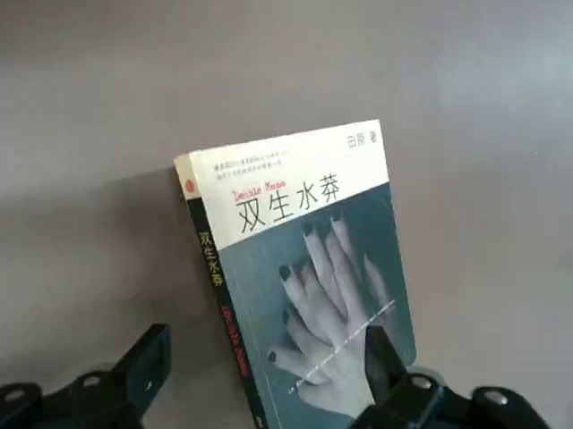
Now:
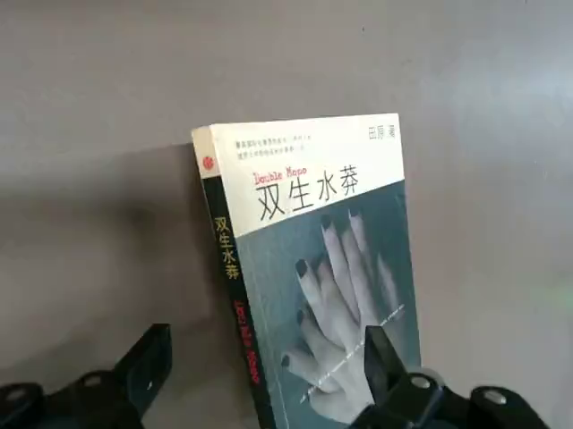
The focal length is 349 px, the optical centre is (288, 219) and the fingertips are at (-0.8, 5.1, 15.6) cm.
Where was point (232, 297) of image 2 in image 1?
[219, 301]
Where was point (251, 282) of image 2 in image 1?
[234, 288]
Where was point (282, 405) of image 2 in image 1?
[270, 396]
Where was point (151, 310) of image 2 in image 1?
[149, 309]
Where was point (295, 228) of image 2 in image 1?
[277, 237]
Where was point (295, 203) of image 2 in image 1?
[275, 214]
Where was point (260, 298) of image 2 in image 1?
[245, 302]
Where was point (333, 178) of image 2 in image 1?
[313, 187]
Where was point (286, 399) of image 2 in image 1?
[274, 391]
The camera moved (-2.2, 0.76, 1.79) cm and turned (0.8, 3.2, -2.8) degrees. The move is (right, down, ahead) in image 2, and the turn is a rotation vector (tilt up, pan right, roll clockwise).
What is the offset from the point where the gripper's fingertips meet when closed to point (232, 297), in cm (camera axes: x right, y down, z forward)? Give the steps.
Match in image 1: (219, 301)
Lens distortion: small
Without the rotation = (219, 301) rotated by (-0.8, -3.2, 2.8) degrees = (194, 303)
Disparity in x = 194 − 232 = -38 px
Pixels from centre = 194 − 288 = -94 px
Depth = (focal length × move right − pixels from centre × move ahead) / disparity = (349 × (-2.2) − (-94) × 1.79) / (-38) = (-767.8 − (-168.26)) / (-38) = -599.54 / (-38) = 15.8 cm
Right of the camera = (x − centre x) × depth / focal length = (232 − 288) × 15.8 / 349 = -2.5 cm
Down from the camera = (y − centre y) × depth / focal length = (297 − 219) × 15.8 / 349 = 3.5 cm
From the fingertips = (right, down, depth) − fingertips = (-2.5, 3.5, 15.8) − (-0.8, 5.1, 15.6) = (-1.7, -1.6, 0.2) cm
Between the fingers? maybe
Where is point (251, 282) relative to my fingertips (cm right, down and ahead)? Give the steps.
Match in image 1: (234, 288)
Lens distortion: small
Without the rotation = (234, 288) rotated by (-0.8, -3.2, 2.8) degrees = (210, 291)
Disparity in x = 210 − 251 = -41 px
Pixels from centre = 210 − 288 = -78 px
Depth = (focal length × move right − pixels from centre × move ahead) / disparity = (349 × (-2.2) − (-78) × 1.79) / (-41) = (-767.8 − (-139.62)) / (-41) = -628.18 / (-41) = 15.3 cm
Right of the camera = (x − centre x) × depth / focal length = (251 − 288) × 15.3 / 349 = -1.6 cm
Down from the camera = (y − centre y) × depth / focal length = (282 − 219) × 15.3 / 349 = 2.8 cm
From the fingertips = (right, down, depth) − fingertips = (-1.6, 2.8, 15.3) − (-0.8, 5.1, 15.6) = (-0.8, -2.3, -0.3) cm
Between the fingers? no
